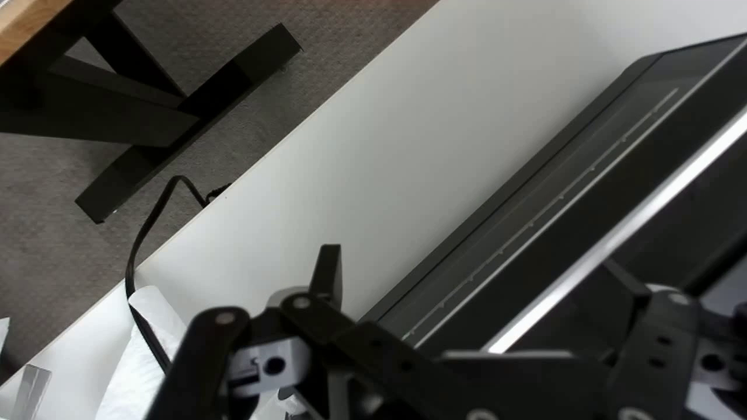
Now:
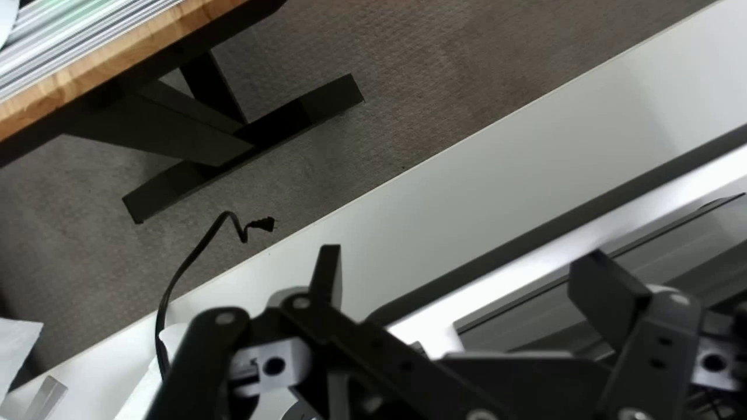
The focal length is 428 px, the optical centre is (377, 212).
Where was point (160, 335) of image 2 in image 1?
[130, 299]
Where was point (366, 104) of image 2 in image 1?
[305, 53]
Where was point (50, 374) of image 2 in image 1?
[30, 363]
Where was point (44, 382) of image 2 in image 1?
[25, 372]
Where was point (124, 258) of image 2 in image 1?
[95, 262]
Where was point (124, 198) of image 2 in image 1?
[76, 200]
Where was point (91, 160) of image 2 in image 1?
[32, 169]
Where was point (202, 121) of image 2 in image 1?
[133, 96]
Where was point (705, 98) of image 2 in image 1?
out of view
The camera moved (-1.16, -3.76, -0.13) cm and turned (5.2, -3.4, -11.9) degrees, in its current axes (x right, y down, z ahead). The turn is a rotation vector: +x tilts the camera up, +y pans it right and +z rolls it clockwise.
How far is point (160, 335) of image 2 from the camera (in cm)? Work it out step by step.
Same point in image 1: (130, 299)
Lens distortion: small
Without the rotation = (130, 299) rotated by (-5.2, 3.4, 11.9) degrees = (143, 286)
Parallax in y = 286 - 335 = -49 px
Pixels from centre = 286 - 212 = 74 px
Depth = (focal length × move down - pixels from centre × move ahead) / parallax = (428 × (-3.76) - 74 × (-0.13)) / (-49) = (-1609.28 - (-9.62)) / (-49) = -1599.66 / (-49) = 32.6 cm
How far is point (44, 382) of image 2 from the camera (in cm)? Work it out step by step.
Same point in image 1: (25, 372)
Lens distortion: small
Without the rotation = (25, 372) rotated by (-5.2, 3.4, 11.9) degrees = (28, 335)
Parallax in y = 335 - 382 = -47 px
Pixels from centre = 335 - 212 = 123 px
Depth = (focal length × move down - pixels from centre × move ahead) / parallax = (428 × (-3.76) - 123 × (-0.13)) / (-47) = (-1609.28 - (-15.99)) / (-47) = -1593.29 / (-47) = 33.9 cm
